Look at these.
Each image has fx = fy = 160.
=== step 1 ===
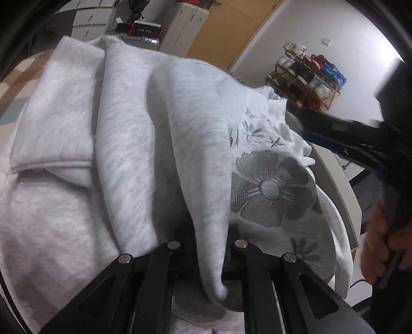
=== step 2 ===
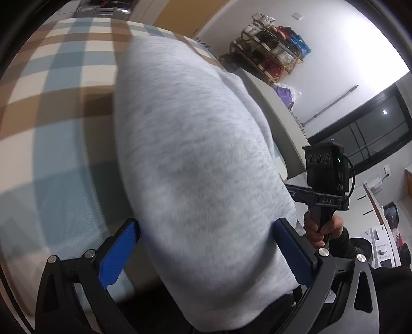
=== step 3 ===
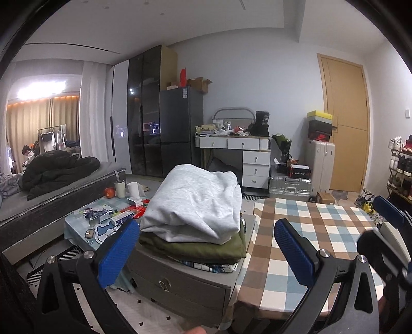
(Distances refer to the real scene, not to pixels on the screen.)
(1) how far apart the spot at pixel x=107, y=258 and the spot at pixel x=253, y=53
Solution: 260.6 cm
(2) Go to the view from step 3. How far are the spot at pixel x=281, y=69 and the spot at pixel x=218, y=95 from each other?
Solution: 103.0 cm
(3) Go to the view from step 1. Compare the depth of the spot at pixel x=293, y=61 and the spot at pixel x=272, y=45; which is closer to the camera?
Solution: the spot at pixel x=293, y=61
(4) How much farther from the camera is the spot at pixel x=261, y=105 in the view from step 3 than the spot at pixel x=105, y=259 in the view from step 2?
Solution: 188.9 cm
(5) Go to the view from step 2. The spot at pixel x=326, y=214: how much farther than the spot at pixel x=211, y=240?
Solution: 15.0 cm
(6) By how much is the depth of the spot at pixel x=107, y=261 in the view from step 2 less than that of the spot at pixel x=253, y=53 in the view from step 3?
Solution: 168.7 cm
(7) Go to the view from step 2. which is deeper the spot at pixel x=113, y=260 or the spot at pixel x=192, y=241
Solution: the spot at pixel x=192, y=241
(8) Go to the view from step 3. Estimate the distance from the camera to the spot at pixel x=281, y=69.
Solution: 169.2 cm
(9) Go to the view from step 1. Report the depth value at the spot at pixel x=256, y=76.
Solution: 166.1 cm
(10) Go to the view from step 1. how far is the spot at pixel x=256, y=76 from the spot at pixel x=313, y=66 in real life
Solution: 91.7 cm
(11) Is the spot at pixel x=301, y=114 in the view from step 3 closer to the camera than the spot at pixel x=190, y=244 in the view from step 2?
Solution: nope
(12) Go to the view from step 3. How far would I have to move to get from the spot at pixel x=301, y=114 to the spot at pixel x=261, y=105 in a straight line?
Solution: 59.5 cm
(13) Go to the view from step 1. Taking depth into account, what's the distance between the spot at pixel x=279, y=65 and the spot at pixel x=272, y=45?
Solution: 68.3 cm
